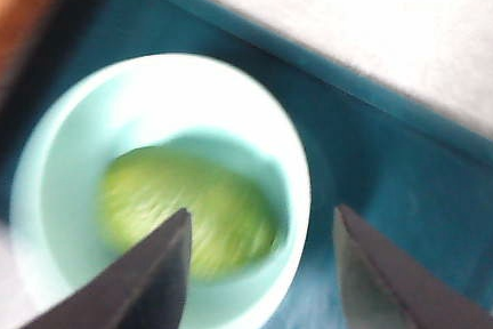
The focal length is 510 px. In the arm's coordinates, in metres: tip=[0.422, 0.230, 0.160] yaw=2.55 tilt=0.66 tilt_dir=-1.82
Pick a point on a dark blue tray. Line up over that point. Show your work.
Dark blue tray: at (460, 200)
Where the gripper would land: (327, 228)
Gap right in the image ≈ 0.060 m
Gap up in the image ≈ 0.014 m
Image right, in the arm's axes = (cos(yaw), sin(yaw)) = (cos(2.55), sin(2.55)) = (-0.830, 0.558)
Image up, in the arm's axes = (-sin(yaw), cos(yaw)) = (-0.558, -0.830)
Move = gap right * image right + gap up * image up = 0.060 * (-0.830, 0.558) + 0.014 * (-0.558, -0.830) = (-0.058, 0.022) m
Target = tip + move = (0.422, 0.230) + (-0.058, 0.022) = (0.364, 0.252) m
Distance to move = sqrt((-0.058)^2 + 0.022^2) = 0.062 m
Lined up to begin with (within 0.02 m)? 0.062 >= 0.02, so no
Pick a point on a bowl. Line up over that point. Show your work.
Bowl: at (194, 103)
Where the gripper would land: (327, 228)
Gap right in the image ≈ -0.057 m
Gap up in the image ≈ 0.057 m
Image right, in the arm's axes = (cos(yaw), sin(yaw)) = (cos(2.55), sin(2.55)) = (-0.830, 0.558)
Image up, in the arm's axes = (-sin(yaw), cos(yaw)) = (-0.558, -0.830)
Move = gap right * image right + gap up * image up = -0.057 * (-0.830, 0.558) + 0.057 * (-0.558, -0.830) = (0.016, -0.079) m
Target = tip + move = (0.422, 0.230) + (0.016, -0.079) = (0.438, 0.151) m
Distance to move = sqrt(0.016^2 + (-0.079)^2) = 0.081 m
Lined up to begin with (within 0.02 m)? 0.081 >= 0.02, so no
